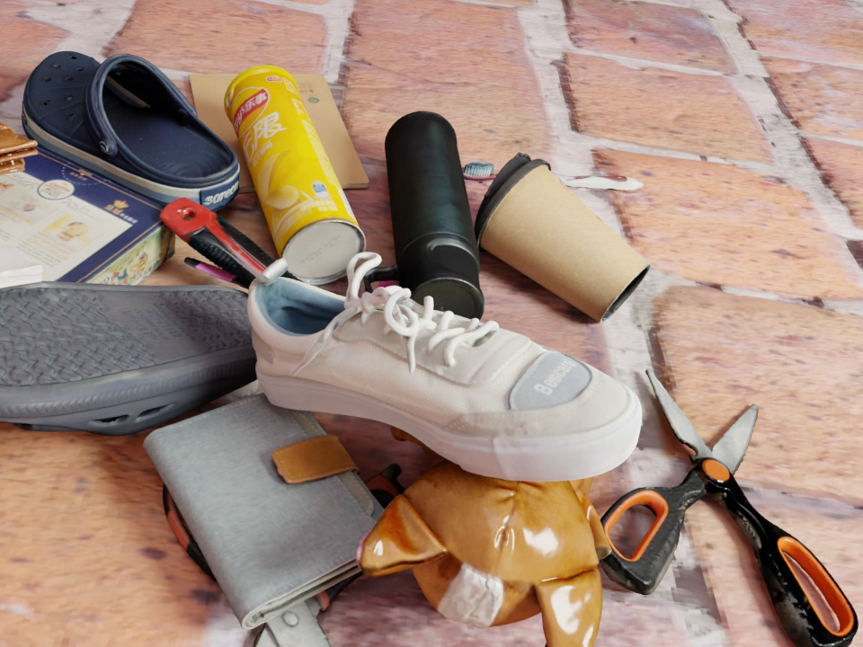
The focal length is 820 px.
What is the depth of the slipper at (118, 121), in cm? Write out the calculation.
Edges: (30, 75), (240, 175)
Actual size parallel to the image plane ≈ 20.2 cm
Size in pixels = sqrt((240 - 30)^2 + (175 - 75)^2) = 233 px
Distance from the camera = focal length * actual size / size in pixels = 820 * 20.2 / 233 = 71.1 cm
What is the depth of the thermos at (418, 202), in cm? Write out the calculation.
Edges: (442, 116), (419, 303)
Actual size parallel to the image plane ≈ 15.6 cm
Size in pixels = sqrt((442 - 419)^2 + (303 - 116)^2) = 188 px
Distance from the camera = focal length * actual size / size in pixels = 820 * 15.6 / 188 = 68.0 cm
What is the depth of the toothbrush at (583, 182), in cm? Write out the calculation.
Edges: (464, 170), (643, 183)
Actual size parallel to the image plane ≈ 17.7 cm
Size in pixels = sqrt((643 - 464)^2 + (183 - 170)^2) = 179 px
Distance from the camera = focal length * actual size / size in pixels = 820 * 17.7 / 179 = 81.1 cm
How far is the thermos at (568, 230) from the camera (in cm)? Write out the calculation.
Edges: (489, 187), (637, 285)
Actual size parallel to the image plane ≈ 14.7 cm
Size in pixels = sqrt((637 - 489)^2 + (285 - 187)^2) = 178 px
Distance from the camera = focal length * actual size / size in pixels = 820 * 14.7 / 178 = 67.7 cm
